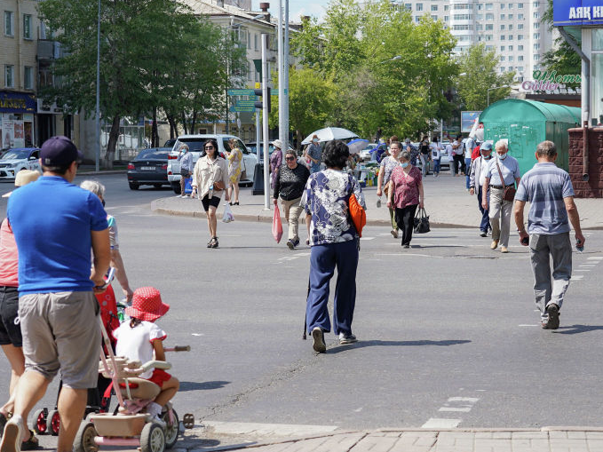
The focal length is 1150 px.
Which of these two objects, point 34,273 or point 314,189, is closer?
point 34,273

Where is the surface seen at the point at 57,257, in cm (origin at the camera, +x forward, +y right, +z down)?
(535, -115, 15)

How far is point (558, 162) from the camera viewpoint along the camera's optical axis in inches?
1439

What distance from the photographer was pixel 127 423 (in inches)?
224

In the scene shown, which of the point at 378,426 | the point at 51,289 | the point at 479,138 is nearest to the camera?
the point at 51,289

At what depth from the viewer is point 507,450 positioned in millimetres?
5501

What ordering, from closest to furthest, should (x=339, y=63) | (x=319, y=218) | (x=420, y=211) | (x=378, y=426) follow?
(x=378, y=426) < (x=319, y=218) < (x=420, y=211) < (x=339, y=63)

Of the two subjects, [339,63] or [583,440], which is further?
[339,63]

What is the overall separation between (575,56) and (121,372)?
59865 mm

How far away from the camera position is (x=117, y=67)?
65.3 meters

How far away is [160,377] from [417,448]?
1.40 metres

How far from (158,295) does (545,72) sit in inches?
2499

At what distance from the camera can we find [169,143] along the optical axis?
177 feet

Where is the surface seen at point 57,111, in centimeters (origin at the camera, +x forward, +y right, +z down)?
(7082, -1517, -712)

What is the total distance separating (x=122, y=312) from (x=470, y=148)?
1499 inches

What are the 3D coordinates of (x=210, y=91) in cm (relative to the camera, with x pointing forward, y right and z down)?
(7218, -577, -851)

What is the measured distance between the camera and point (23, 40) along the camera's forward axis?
68.2 m

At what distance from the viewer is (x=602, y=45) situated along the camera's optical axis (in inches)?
1216

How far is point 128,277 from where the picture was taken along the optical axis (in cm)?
1398

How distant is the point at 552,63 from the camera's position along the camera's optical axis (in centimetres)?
6989

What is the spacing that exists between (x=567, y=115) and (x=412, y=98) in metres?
40.1

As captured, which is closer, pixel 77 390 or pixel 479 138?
pixel 77 390

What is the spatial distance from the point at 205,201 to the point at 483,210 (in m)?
4.53
